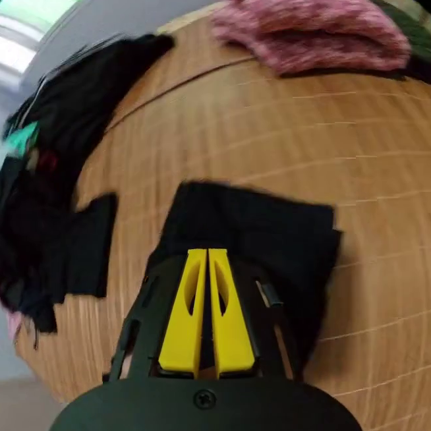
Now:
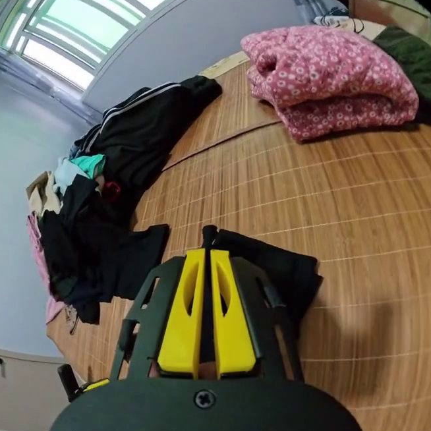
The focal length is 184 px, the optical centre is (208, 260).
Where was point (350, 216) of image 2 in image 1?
[355, 152]
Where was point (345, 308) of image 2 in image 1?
[373, 262]
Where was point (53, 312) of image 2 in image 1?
[14, 326]
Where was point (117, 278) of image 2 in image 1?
[65, 272]
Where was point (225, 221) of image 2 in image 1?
[191, 170]
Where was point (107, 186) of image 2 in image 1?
[41, 161]
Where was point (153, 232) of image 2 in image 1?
[99, 205]
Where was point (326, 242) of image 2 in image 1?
[331, 182]
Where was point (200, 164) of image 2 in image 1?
[153, 112]
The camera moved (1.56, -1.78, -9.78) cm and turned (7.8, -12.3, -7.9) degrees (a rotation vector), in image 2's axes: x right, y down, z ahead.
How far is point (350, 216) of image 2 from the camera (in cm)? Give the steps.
Match in image 1: (355, 152)
Lens distortion: too large to triangulate
Depth ≈ 23.0 cm
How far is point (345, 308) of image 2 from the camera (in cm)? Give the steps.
Match in image 1: (373, 262)
Lens distortion: too large to triangulate
Depth ≈ 20.5 cm
